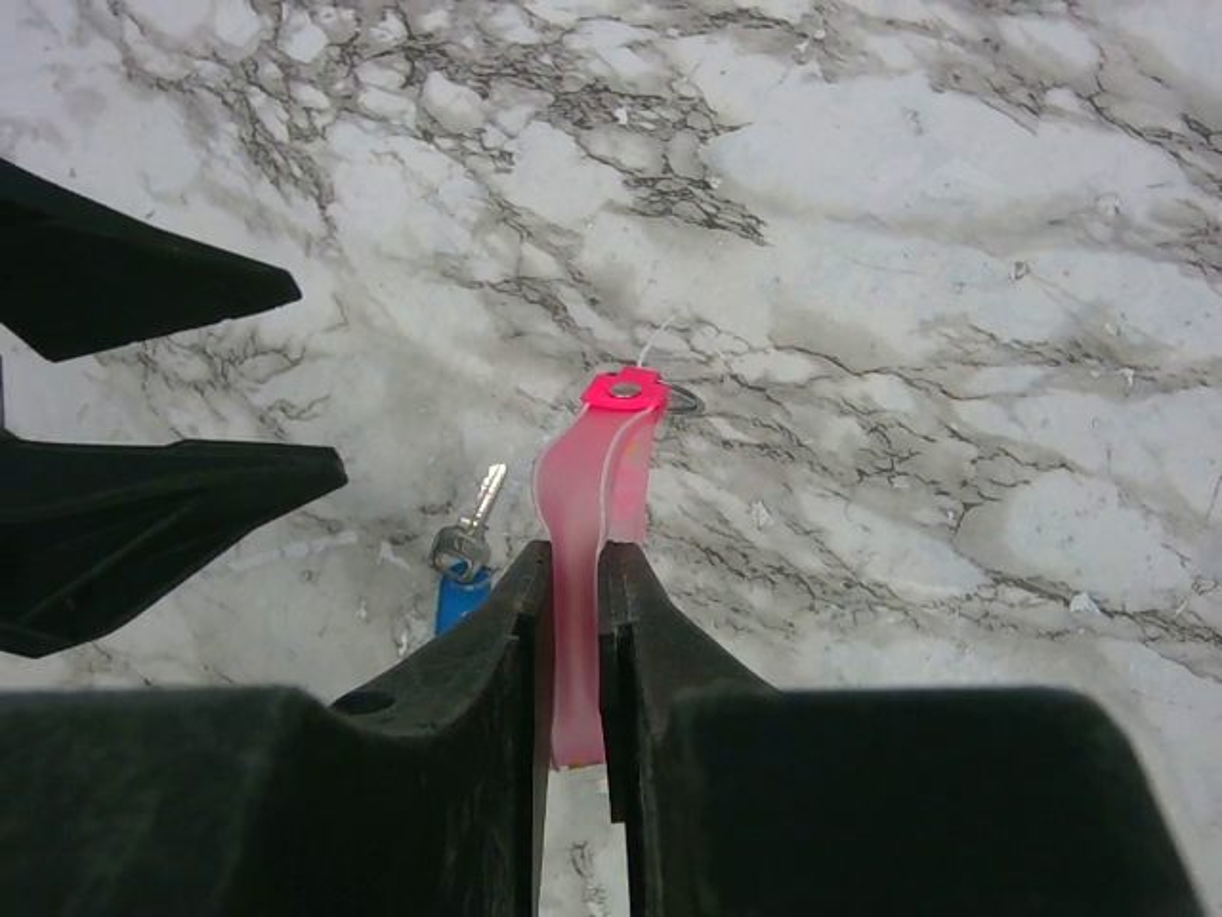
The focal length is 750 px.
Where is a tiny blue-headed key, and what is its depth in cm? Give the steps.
Location: (461, 553)
Edge pixels: (433, 544), (490, 551)
Span in the image = √((490 − 433)² + (551 − 544)²) = 57 px
Actual span ≈ 2.5 cm
Depth = focal length × actual span / span in the image = 750 × 2.5 / 57 = 32.9 cm
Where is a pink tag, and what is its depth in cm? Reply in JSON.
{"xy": [592, 476], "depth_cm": 16.6}
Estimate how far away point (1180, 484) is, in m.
0.281
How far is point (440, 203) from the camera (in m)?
0.350
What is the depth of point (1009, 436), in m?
0.293
